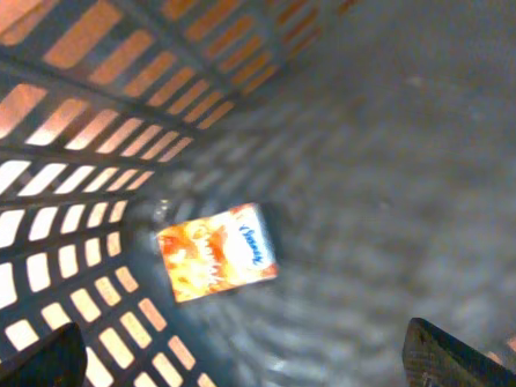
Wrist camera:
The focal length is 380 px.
(1) How far into the scene is the orange-and-white packet, counting from the camera in mm? Reply in plain English.
Solution: It's 264 millimeters away.
(2) wondering how long the orange-and-white packet is
Give it in mm. Reply in plain English.
Solution: Maybe 77 millimeters.
(3) How much jaw opening does the orange-and-white packet require in mm? Reply in plain English.
Solution: Roughly 53 millimeters.
